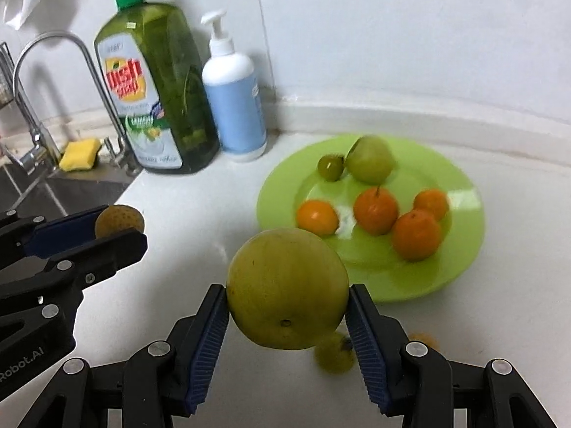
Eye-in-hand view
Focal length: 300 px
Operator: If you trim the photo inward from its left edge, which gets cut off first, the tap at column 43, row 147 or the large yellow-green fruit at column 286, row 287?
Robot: the tap
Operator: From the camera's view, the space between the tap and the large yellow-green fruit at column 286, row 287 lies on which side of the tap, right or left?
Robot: right
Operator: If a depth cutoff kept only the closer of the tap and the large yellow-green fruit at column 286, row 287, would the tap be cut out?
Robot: yes
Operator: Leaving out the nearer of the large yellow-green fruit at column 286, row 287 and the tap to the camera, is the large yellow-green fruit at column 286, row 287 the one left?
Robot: no
